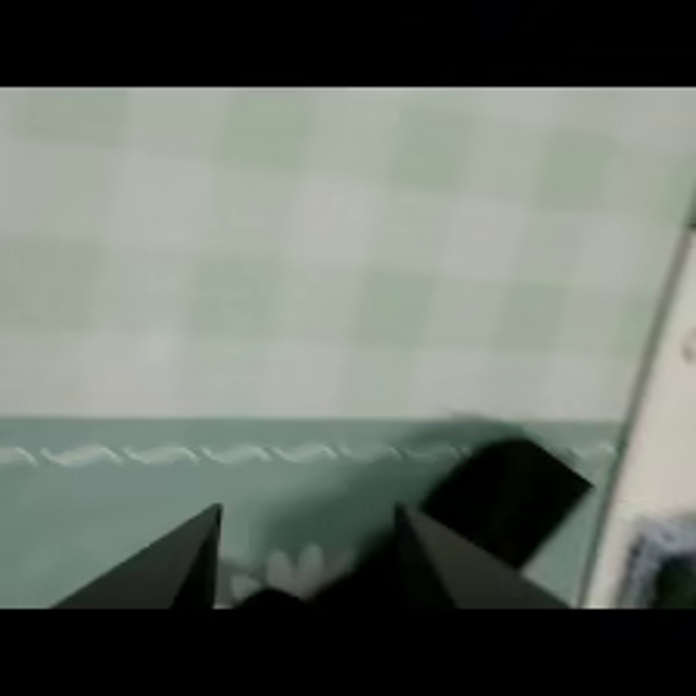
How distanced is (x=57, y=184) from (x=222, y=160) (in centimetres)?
7.1

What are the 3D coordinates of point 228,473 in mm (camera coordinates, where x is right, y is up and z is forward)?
(-37, -44, 359)

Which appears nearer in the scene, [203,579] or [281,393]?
[203,579]

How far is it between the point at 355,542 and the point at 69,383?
175 millimetres

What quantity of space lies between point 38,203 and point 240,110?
0.095m

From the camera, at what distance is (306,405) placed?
363 mm

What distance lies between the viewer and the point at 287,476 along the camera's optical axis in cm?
37.0

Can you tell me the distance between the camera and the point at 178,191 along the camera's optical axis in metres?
0.312

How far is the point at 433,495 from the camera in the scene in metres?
0.400

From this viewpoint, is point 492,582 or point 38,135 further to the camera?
point 38,135

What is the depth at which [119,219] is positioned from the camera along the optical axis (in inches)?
12.13

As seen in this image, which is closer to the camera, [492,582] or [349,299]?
[492,582]

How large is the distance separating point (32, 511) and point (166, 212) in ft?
0.490

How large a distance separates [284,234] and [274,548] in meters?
0.163

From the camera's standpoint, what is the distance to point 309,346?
0.356 meters

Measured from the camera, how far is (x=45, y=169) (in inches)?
11.53

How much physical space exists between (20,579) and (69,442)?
0.070 meters

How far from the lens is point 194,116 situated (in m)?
0.304

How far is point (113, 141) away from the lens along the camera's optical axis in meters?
0.298

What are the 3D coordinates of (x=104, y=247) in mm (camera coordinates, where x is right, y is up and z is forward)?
(-86, 61, 310)

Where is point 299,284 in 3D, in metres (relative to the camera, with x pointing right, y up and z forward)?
(-0.001, 0.050, 0.344)
